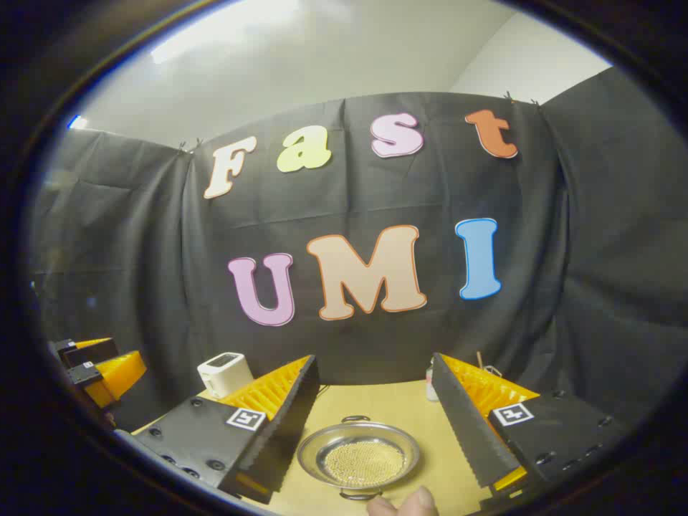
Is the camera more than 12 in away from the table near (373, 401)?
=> yes
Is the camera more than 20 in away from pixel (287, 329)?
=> yes
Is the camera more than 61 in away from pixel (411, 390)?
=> no
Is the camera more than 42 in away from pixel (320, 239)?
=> no
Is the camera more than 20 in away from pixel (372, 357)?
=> yes
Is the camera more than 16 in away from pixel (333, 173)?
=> yes
